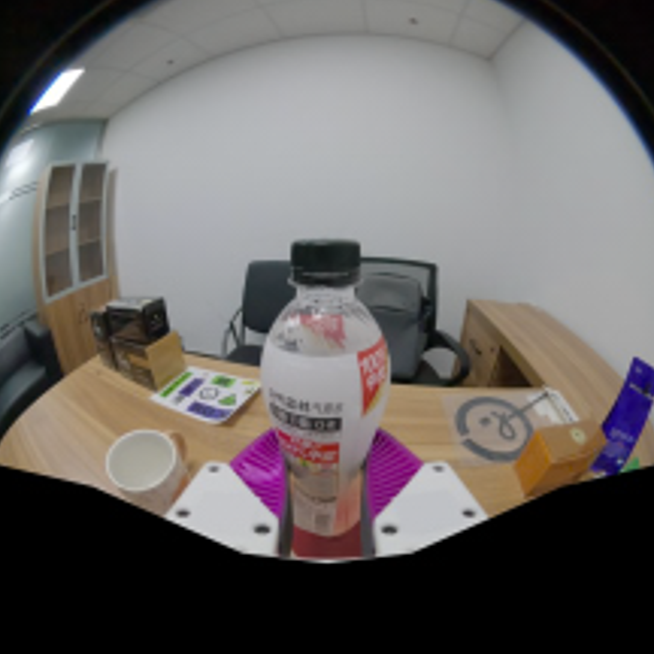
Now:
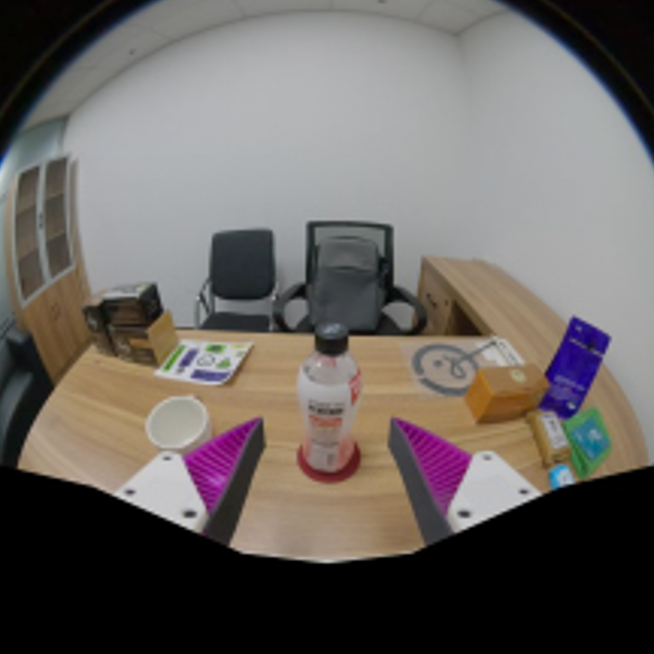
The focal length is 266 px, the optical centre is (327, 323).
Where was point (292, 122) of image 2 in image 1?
[334, 151]
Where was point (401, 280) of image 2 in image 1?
[444, 324]
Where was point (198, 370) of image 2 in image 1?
[197, 403]
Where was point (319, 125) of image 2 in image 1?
[362, 156]
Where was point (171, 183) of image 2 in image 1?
[210, 206]
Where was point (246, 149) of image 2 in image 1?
[288, 178]
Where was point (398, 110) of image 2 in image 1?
[441, 141]
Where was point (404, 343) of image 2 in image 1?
[446, 395]
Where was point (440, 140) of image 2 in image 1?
[484, 174]
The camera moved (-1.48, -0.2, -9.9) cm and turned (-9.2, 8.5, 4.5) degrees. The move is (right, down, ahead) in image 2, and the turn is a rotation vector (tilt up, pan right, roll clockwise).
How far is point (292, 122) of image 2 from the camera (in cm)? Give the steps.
In image 1: (334, 151)
Lens distortion: too large to triangulate
Estimated depth ≈ 121.1 cm
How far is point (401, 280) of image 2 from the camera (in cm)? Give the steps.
In image 1: (444, 324)
Lens distortion: too large to triangulate
Estimated depth ≈ 168.3 cm
